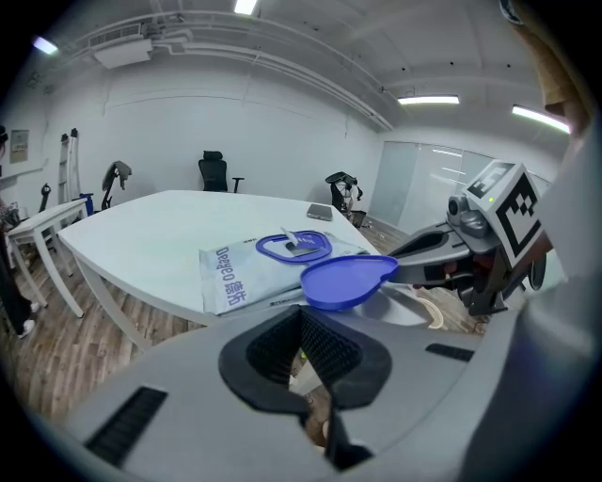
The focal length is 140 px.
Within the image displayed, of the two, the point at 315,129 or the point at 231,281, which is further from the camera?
the point at 315,129

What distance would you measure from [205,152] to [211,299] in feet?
8.48

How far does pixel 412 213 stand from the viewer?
3040 mm

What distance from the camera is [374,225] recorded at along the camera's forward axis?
338.8cm

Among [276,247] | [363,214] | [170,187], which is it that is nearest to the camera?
[276,247]

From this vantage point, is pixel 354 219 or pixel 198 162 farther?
pixel 354 219

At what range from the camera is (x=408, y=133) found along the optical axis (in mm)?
2712

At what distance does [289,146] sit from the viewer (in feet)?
8.34

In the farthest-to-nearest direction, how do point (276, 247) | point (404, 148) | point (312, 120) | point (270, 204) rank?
point (404, 148), point (312, 120), point (270, 204), point (276, 247)

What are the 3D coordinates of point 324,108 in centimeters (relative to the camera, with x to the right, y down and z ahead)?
(54.4, -281.9, 245.2)

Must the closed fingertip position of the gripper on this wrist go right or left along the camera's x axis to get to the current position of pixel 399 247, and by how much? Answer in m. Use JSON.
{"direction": "right", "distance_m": 0.117}

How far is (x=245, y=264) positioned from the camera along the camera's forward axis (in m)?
0.14

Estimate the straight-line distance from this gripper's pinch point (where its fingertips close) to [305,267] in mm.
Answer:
43

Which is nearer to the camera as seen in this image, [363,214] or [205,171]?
[205,171]

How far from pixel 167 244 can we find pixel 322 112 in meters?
3.64

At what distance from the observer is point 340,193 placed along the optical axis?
2.95 meters

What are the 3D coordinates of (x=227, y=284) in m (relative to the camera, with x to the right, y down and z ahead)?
(-0.066, 0.044, 0.118)

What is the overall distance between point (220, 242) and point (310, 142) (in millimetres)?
3234

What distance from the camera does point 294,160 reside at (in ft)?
8.96

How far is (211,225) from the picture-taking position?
0.26 meters

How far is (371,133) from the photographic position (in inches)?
128.95

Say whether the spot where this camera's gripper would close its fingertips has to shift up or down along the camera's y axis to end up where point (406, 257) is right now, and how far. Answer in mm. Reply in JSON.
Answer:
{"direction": "up", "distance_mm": 32}

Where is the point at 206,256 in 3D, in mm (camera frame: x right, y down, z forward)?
(-108, 23, 148)

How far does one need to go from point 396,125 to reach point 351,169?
201.1 cm

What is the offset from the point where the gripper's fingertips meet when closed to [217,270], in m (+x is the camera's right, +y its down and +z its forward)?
(-0.092, -0.019, 0.022)

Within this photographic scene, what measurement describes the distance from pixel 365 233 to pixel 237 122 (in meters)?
3.15

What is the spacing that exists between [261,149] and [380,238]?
9.402ft
